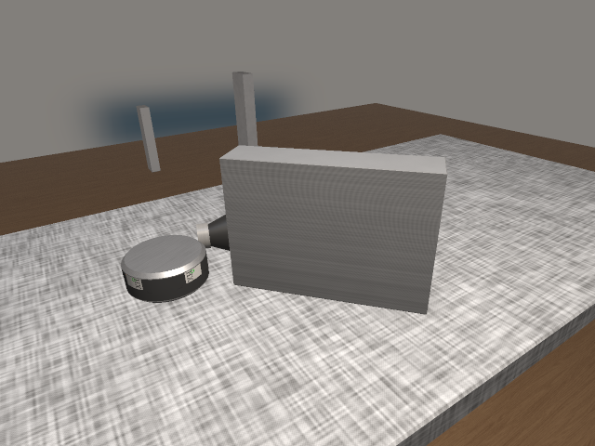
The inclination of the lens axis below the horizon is 26 deg.
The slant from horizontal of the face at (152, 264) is 0 deg.
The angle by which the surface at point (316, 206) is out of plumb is 0 deg.
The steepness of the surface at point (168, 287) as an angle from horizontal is 90 deg.
